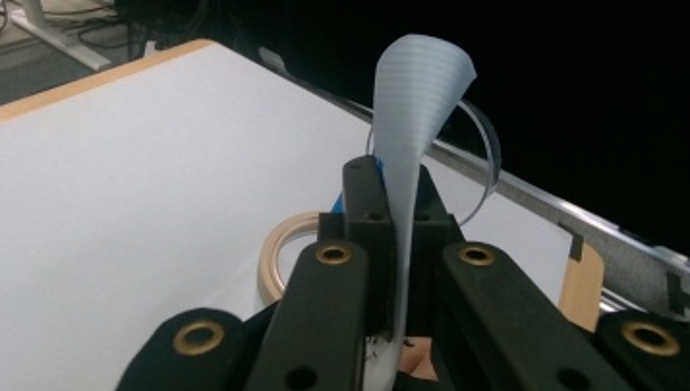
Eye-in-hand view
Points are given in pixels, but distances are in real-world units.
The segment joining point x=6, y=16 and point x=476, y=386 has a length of 88 in.
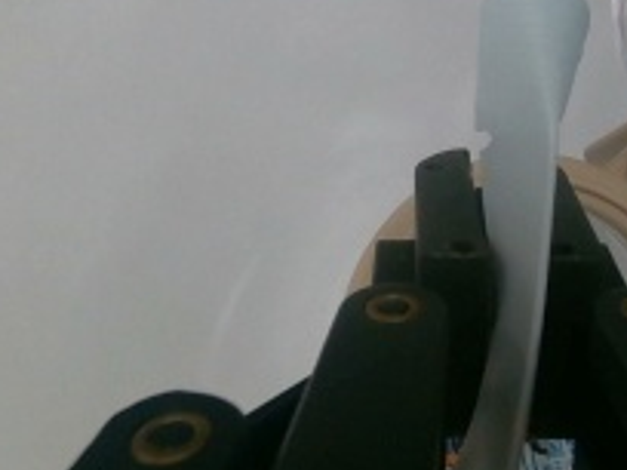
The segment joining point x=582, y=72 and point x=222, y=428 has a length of 8 in.
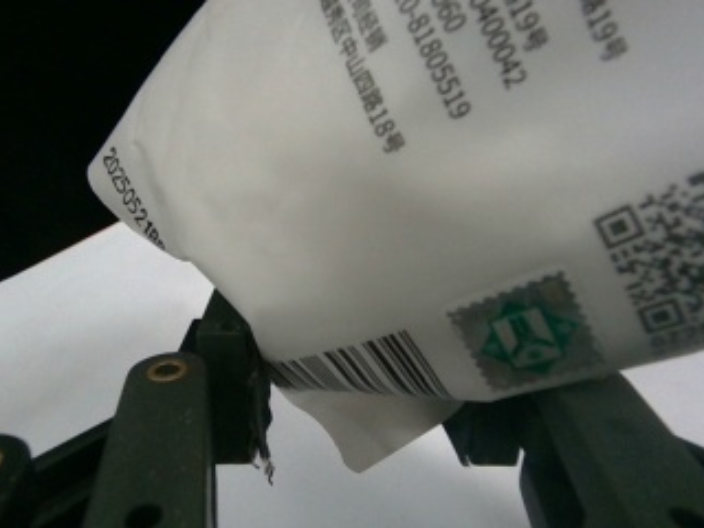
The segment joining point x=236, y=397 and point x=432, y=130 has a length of 2 in.
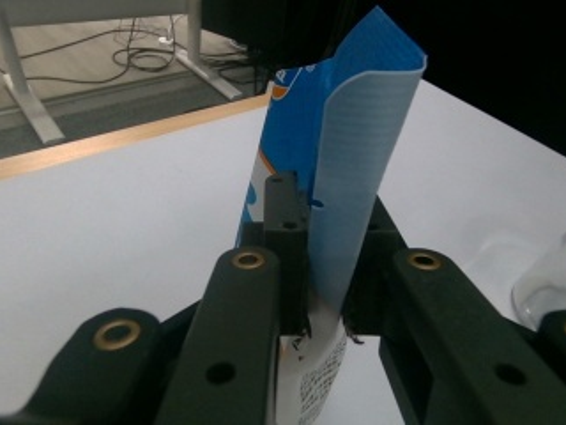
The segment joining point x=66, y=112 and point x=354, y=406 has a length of 63 in.
